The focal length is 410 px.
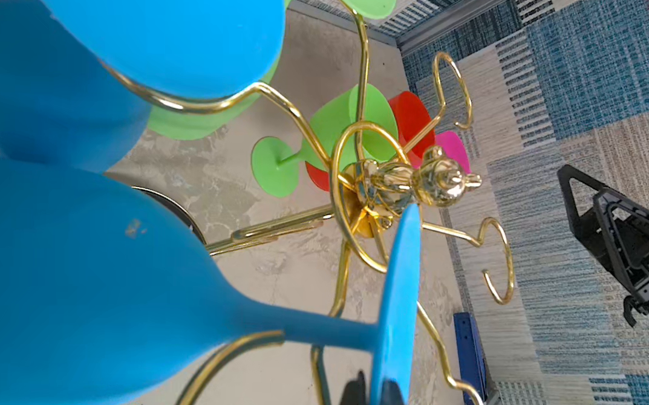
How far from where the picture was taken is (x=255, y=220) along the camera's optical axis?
1.645 feet

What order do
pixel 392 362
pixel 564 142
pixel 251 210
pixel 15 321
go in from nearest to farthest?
1. pixel 392 362
2. pixel 15 321
3. pixel 251 210
4. pixel 564 142

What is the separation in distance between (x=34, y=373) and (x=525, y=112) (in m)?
0.804

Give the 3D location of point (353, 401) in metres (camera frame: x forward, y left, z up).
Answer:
(0.085, -0.006, -0.037)

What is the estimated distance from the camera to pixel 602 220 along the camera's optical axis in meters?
0.340

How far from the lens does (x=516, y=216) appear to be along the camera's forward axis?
774mm

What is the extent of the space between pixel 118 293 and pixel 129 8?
0.239 feet

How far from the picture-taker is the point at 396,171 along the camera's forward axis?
7.17 inches

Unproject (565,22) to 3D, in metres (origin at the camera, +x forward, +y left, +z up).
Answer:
(0.674, -0.441, 0.308)

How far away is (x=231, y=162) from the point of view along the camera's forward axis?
1.620 feet

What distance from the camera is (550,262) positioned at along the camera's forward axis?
29.06 inches

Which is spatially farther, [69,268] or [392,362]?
[69,268]

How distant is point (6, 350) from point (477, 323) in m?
0.870

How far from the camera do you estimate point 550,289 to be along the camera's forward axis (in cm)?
74.4

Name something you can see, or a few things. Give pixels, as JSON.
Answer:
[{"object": "gold ring", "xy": [220, 388]}]

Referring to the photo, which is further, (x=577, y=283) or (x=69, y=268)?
(x=577, y=283)

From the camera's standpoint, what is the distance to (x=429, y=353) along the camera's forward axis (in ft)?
2.269

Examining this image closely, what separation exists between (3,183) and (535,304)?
0.833 metres
